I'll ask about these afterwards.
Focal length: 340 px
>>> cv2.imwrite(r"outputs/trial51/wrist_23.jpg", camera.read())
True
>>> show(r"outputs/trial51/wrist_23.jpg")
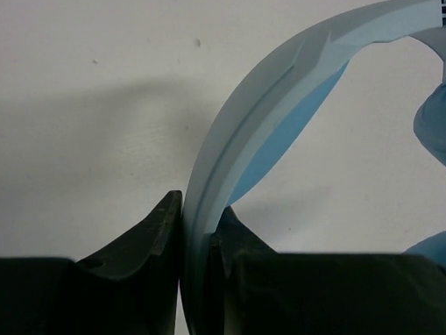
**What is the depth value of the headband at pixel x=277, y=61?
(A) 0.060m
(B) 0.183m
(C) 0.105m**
C

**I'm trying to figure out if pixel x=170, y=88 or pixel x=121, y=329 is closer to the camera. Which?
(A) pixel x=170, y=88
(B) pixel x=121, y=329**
B

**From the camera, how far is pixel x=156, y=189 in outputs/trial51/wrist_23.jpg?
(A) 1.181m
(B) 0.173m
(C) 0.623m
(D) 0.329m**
D

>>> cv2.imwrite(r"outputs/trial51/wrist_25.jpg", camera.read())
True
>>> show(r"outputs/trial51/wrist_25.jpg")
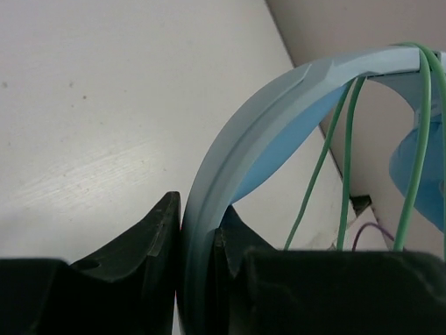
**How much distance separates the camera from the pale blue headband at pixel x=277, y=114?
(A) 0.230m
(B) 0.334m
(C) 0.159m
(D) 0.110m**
D

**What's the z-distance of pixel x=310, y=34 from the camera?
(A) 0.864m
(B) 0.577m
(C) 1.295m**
A

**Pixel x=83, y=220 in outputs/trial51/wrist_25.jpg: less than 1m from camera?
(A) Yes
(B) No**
A

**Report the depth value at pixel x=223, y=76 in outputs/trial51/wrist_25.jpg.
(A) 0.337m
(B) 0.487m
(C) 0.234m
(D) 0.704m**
D

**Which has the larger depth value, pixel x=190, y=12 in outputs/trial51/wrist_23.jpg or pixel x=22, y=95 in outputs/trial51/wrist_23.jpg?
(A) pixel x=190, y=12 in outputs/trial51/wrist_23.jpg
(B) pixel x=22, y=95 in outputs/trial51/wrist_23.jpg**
A

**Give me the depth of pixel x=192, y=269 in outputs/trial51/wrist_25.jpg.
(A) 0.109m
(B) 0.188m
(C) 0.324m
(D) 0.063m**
A

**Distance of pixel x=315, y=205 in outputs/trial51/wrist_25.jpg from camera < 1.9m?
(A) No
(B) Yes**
B

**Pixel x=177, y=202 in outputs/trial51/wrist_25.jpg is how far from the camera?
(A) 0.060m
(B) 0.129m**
B

